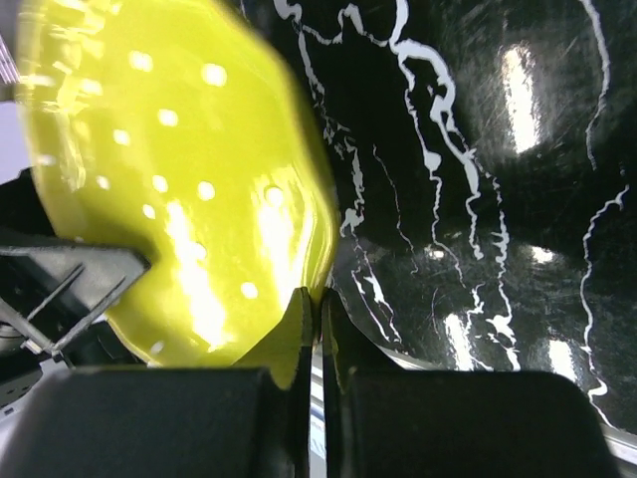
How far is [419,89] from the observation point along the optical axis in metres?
0.133

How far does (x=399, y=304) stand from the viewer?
19.2cm

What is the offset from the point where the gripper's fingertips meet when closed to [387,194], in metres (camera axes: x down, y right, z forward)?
(-0.040, 0.029, 0.017)

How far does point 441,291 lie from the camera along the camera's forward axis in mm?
167

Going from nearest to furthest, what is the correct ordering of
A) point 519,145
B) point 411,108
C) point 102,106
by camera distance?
point 519,145
point 411,108
point 102,106

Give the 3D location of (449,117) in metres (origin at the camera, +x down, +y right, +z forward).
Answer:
(-0.042, 0.042, 0.129)

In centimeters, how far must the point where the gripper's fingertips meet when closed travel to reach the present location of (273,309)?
3.8

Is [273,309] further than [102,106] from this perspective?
No

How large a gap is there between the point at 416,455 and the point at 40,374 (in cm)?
39.8

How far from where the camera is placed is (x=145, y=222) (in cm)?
21.5

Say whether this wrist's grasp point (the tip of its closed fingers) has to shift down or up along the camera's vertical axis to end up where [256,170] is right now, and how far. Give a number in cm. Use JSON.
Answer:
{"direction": "up", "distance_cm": 4.9}

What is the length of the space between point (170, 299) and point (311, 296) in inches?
4.76

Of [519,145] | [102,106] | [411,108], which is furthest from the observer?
[102,106]

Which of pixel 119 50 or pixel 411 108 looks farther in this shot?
pixel 119 50

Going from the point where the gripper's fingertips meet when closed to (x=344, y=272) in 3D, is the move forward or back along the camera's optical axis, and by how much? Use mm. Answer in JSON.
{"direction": "forward", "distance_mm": 65}

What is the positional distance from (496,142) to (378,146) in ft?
0.159

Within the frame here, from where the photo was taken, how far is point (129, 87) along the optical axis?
190mm

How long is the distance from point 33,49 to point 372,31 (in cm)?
18.1

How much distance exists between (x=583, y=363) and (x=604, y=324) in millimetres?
20

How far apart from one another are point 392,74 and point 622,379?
128 millimetres

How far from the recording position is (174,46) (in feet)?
0.540

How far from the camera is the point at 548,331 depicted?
137 mm

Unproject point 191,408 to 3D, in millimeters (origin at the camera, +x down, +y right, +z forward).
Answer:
(13, -11, 31)

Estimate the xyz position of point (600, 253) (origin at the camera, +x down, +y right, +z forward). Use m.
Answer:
(0.003, 0.082, 0.113)

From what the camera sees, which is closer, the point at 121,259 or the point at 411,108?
the point at 411,108

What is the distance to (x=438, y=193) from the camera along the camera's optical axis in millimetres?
146

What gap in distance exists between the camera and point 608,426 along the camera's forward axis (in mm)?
136
